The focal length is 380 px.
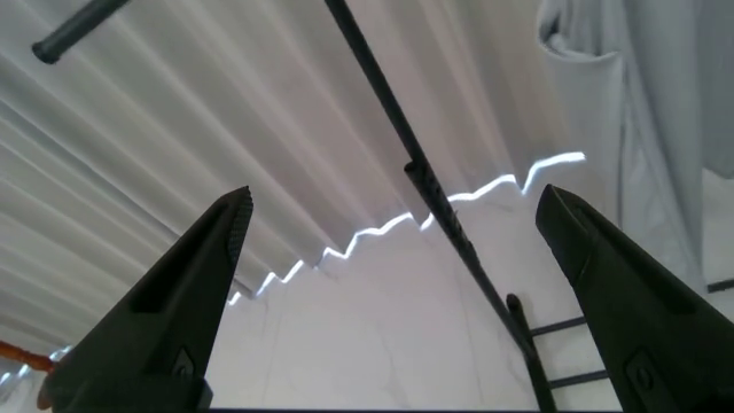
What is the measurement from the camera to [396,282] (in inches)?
54.26

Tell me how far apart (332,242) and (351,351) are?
486 millimetres

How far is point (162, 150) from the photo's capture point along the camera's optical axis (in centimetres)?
129.6

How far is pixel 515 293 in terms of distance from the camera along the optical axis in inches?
43.88

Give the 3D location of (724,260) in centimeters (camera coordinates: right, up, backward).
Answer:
(87.6, -12.8, -88.8)

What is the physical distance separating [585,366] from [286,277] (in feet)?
4.016

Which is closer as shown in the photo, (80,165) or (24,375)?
(80,165)

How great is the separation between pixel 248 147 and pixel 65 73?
1.847 ft

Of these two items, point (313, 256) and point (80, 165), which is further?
point (313, 256)

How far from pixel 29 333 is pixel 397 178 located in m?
2.178

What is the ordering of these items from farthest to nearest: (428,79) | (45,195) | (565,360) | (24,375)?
(24,375) > (45,195) > (428,79) > (565,360)

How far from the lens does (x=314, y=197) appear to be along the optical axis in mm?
1471

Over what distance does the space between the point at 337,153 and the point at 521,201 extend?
0.679 m

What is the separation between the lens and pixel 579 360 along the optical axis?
0.916 meters

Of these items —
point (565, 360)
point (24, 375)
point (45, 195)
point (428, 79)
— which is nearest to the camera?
point (565, 360)

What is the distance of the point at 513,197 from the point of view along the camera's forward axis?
1351mm

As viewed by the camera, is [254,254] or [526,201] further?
[254,254]

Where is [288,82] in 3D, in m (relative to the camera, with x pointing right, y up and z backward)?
(-0.236, 0.399, -1.172)

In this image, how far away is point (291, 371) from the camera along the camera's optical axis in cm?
134.9

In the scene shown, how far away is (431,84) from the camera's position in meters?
1.178

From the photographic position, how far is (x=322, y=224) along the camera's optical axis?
1.557 metres

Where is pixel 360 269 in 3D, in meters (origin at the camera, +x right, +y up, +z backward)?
(-0.010, -0.248, -1.519)

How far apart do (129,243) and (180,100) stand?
0.755 meters
